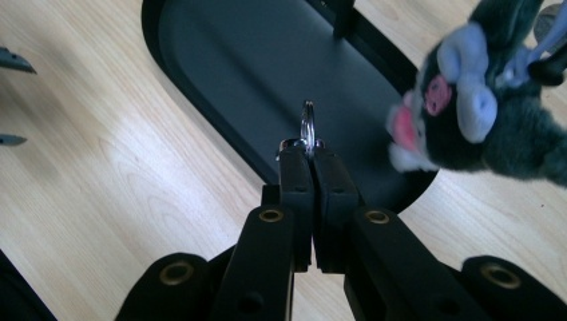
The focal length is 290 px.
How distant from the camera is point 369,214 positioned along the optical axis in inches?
2.95

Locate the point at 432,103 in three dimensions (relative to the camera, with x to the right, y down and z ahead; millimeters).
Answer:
(76, -29, 147)

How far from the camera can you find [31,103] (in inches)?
11.14

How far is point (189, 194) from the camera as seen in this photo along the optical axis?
26.7 centimetres

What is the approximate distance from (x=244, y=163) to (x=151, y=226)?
0.337 feet

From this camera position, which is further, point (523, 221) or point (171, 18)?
point (171, 18)

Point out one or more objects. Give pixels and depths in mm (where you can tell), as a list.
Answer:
- small metal key ring (308, 126)
- dark grey plush toy (482, 99): 118 mm

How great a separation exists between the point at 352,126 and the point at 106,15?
263 mm

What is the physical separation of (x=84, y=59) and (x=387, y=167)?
306 millimetres

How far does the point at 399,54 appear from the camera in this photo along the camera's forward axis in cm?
24.0

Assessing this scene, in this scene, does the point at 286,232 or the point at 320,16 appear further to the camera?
the point at 320,16

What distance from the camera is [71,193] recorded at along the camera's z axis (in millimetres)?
273

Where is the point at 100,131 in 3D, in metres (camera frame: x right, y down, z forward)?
(-0.174, -0.027, 0.276)

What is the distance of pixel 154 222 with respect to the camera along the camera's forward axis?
0.874ft

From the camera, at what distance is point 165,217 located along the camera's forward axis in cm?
26.6

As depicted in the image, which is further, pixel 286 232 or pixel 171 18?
pixel 171 18

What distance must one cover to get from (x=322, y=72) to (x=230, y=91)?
8.7cm

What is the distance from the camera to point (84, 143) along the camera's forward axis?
276mm
